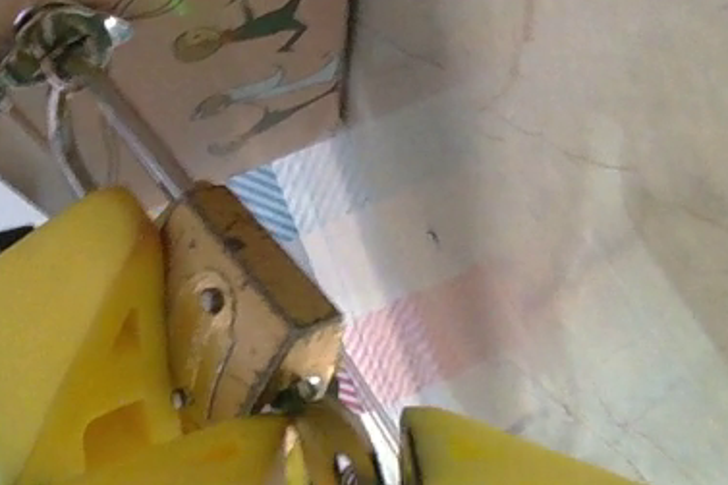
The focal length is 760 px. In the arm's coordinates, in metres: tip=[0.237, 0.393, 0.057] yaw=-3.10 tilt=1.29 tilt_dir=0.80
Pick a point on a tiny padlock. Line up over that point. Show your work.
Tiny padlock: pixel (236, 273)
Spot straight below the gripper: (638, 316)
Offset right in the picture: about -0.022 m
Offset up in the picture: about 0.012 m
Picture right, in the arm's axes = (cos(yaw), sin(yaw)) = (cos(-3.10), sin(-3.10)) = (-0.999, -0.042)
Picture up, in the arm's axes = (-sin(yaw), cos(yaw)) = (0.042, -0.999)
Move = offset right * picture right + offset up * picture up = -0.022 * (-0.999, -0.042) + 0.012 * (0.042, -0.999) = (0.022, -0.011) m
New position = tip + move = (0.237, 0.393) + (0.022, -0.011) = (0.259, 0.382) m
Length of the move = sqrt(0.022^2 + (-0.011)^2) = 0.025 m
Lined up already (within 0.02 m)? 0.025 >= 0.02, so no
